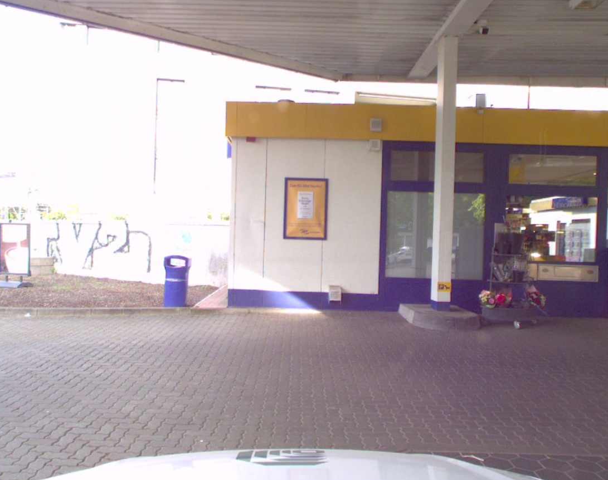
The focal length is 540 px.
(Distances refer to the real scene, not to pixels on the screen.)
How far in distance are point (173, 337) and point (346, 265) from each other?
3.37m

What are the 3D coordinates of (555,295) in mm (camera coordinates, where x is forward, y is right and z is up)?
(9528, 4281, -949)

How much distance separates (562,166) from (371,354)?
20.5 feet

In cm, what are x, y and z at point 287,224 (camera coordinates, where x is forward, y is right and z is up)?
(935, -32, 26)

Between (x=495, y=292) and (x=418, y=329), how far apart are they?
5.15 ft

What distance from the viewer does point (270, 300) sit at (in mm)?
9400

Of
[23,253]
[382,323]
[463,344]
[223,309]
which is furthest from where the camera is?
[23,253]

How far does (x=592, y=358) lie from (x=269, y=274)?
4.93m

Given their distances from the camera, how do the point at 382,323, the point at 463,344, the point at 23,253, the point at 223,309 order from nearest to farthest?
the point at 463,344, the point at 382,323, the point at 223,309, the point at 23,253

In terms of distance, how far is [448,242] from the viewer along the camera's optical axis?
8.52m

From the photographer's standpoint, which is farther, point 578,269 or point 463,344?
point 578,269

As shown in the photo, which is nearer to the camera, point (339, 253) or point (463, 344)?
point (463, 344)

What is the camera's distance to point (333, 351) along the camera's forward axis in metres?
6.65

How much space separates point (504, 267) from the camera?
8.62 m

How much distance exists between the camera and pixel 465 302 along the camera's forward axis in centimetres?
947

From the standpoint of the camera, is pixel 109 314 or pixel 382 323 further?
pixel 109 314

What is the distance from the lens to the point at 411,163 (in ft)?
31.3

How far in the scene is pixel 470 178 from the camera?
9.55 meters

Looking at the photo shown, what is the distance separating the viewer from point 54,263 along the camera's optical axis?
60.3ft

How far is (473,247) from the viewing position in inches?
378

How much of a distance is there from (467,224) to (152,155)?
33.1 metres

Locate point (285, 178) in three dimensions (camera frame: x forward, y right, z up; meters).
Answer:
(9.36, -0.36, 1.06)

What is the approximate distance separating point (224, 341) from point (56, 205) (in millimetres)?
34962
